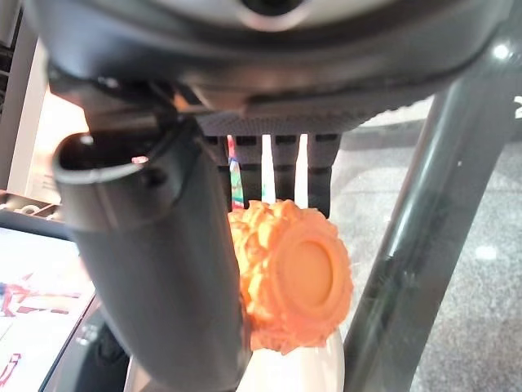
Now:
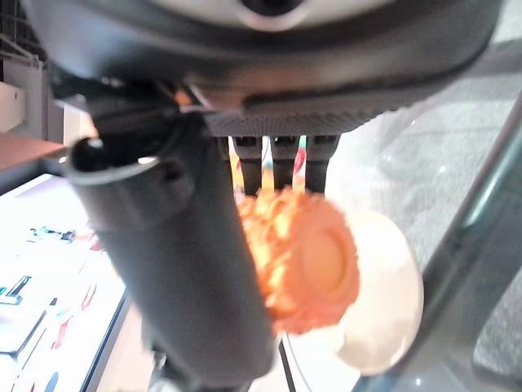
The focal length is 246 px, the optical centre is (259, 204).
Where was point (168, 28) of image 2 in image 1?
on the gripper
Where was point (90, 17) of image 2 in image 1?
on the gripper
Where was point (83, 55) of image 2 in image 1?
on the gripper
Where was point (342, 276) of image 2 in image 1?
moved
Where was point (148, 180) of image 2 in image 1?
on the gripper
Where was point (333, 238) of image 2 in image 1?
moved
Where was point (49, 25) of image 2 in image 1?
on the gripper
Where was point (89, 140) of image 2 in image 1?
on the gripper
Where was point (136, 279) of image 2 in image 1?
on the gripper
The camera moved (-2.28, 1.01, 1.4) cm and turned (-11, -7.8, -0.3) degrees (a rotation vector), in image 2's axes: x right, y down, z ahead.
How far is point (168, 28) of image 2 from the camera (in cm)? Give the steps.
In image 1: it moves with the camera, so can't triangulate
Depth by eye ≈ 4.3 cm
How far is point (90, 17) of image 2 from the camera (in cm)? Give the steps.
In image 1: it moves with the camera, so can't triangulate
Depth by eye ≈ 4.2 cm
